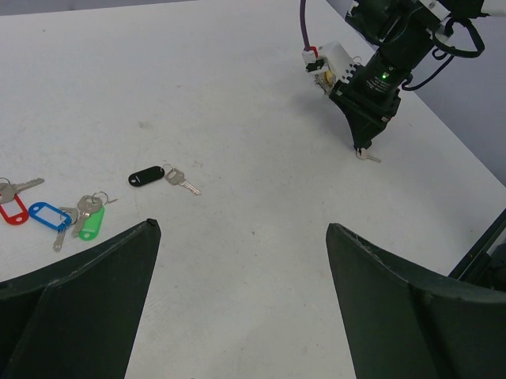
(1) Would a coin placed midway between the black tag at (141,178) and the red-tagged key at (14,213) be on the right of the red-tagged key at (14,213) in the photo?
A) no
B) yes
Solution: B)
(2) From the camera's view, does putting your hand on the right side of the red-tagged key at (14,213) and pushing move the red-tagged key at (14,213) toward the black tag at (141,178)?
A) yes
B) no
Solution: B)
